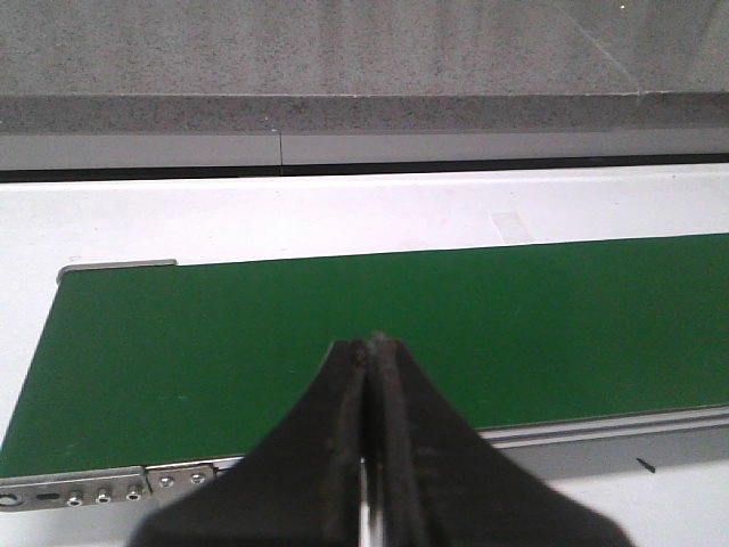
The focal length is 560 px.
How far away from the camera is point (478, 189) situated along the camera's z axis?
0.605 meters

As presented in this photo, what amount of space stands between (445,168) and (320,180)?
0.146m

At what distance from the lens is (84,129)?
0.536m

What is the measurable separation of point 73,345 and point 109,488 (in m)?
0.098

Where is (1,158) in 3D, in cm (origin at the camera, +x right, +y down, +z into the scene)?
(-36.0, -8.8, 55.7)

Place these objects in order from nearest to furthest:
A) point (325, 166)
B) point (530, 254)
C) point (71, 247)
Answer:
point (530, 254) < point (71, 247) < point (325, 166)

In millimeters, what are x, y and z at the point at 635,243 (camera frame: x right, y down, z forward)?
(211, -4, 441)

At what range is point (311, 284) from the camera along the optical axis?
1.289 feet

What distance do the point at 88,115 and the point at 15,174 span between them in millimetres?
116

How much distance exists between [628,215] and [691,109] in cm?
14.1

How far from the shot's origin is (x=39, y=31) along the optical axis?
0.608 m

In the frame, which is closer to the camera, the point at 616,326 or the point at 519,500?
the point at 519,500

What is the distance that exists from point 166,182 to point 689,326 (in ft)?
1.591

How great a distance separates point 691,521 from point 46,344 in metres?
0.415

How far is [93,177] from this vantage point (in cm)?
58.5

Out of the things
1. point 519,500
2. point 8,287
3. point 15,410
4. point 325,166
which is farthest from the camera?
point 325,166

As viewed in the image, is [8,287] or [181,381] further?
[8,287]

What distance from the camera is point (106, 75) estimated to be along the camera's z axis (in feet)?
1.776

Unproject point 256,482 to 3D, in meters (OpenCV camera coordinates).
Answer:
(-0.012, 0.027, 0.064)

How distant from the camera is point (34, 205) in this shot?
54.1cm

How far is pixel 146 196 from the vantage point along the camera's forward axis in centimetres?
56.1

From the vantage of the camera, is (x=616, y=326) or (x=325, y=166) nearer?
(x=616, y=326)

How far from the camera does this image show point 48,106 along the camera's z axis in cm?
51.6
